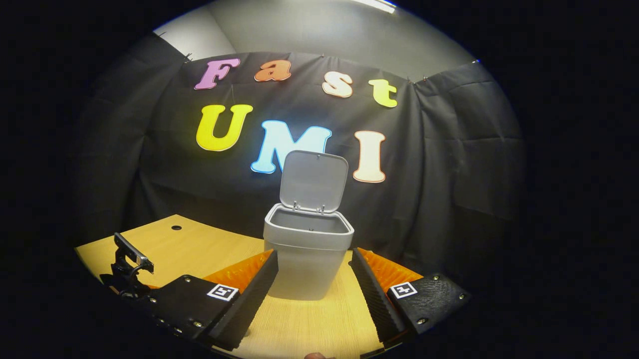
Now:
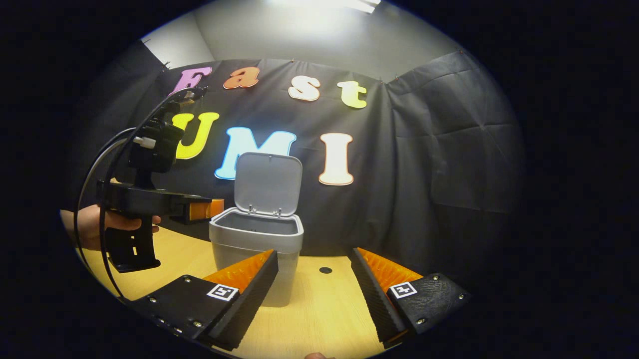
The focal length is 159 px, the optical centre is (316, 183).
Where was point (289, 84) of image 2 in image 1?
[322, 79]
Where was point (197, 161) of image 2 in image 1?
[231, 153]
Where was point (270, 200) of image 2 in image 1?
[315, 197]
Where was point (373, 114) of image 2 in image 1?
[403, 114]
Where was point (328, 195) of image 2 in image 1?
[361, 191]
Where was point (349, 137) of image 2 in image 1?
[382, 136]
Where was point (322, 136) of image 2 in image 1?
[356, 134]
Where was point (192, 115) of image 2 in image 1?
[223, 106]
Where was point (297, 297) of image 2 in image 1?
[333, 290]
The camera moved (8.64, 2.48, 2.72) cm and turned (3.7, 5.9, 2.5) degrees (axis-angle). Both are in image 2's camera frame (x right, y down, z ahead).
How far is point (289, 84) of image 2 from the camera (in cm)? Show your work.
Match in image 1: (322, 79)
Lens distortion: too large to triangulate
Depth by eye ~ 74.7 cm
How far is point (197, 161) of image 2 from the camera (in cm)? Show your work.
Match in image 1: (231, 153)
Lens distortion: too large to triangulate
Depth by eye ~ 60.8 cm
